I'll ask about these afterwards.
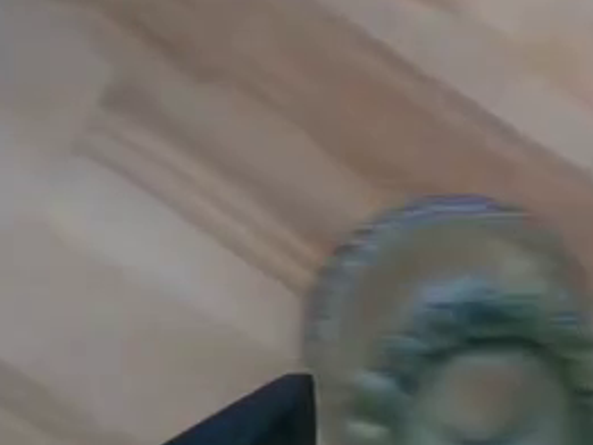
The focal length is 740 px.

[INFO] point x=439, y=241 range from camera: 175 millimeters
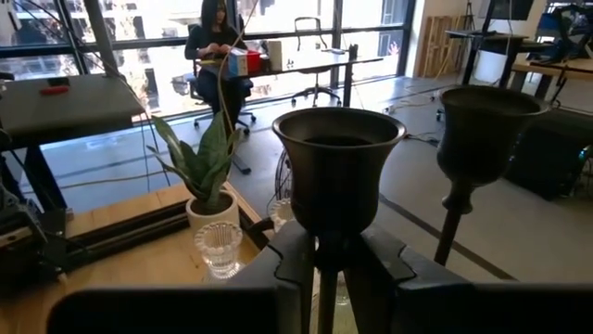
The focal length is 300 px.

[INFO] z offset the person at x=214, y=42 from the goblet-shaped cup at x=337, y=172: 2519 millimeters
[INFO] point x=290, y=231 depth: 83 millimeters
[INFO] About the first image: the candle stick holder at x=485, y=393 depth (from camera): 173 millimeters
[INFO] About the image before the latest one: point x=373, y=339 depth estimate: 177 millimeters
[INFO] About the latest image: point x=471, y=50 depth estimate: 3176 millimeters
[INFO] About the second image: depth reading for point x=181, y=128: 3164 millimeters
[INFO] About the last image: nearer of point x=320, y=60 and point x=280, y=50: point x=280, y=50
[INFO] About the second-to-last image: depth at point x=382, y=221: 176 millimeters
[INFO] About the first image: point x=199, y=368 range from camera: 183 millimeters
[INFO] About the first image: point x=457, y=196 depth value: 174 millimeters
